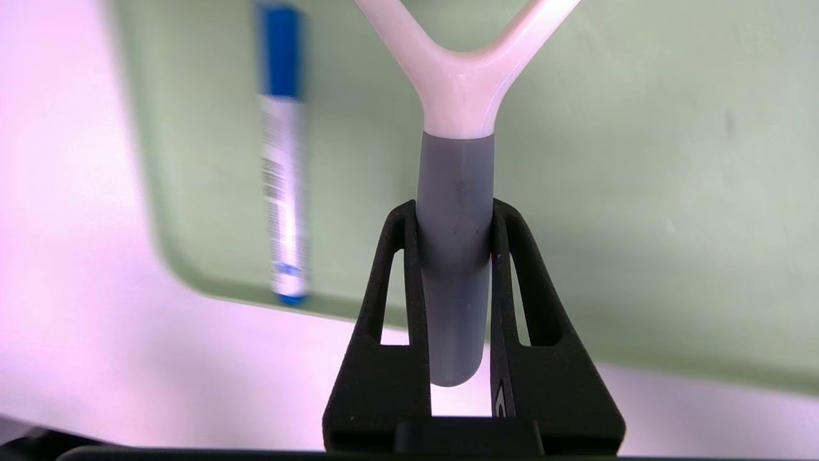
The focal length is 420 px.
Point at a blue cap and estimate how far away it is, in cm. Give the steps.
Location: (283, 66)
Edge pixels: (261, 52), (299, 50)
Span in the image = sqrt((299 - 261)^2 + (52 - 50)^2) = 38 px
Physical span ≈ 1.6 cm
Distance from the camera = focal length * physical span / span in the image = 420 * 1.6 / 38 = 17.7 cm
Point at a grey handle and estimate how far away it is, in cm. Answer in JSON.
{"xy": [456, 175], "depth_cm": 9.4}
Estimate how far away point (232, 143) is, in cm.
21.2
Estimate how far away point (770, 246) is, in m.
0.17
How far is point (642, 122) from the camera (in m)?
0.17
